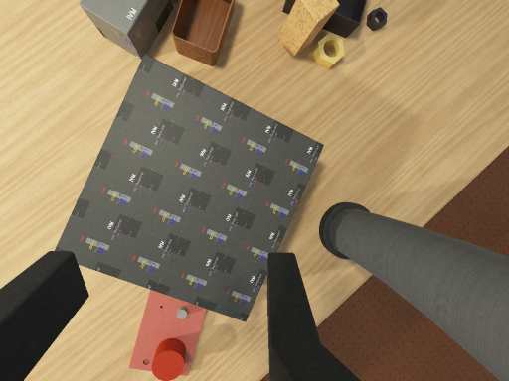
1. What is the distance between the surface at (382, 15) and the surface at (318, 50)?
About 125 mm.
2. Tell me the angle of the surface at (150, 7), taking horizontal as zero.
About 89°.
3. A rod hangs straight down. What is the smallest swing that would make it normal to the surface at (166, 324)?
About 0°.
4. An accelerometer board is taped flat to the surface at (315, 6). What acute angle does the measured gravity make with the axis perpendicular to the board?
About 0°.
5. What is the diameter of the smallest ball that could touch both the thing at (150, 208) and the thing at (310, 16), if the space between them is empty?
About 122 mm.
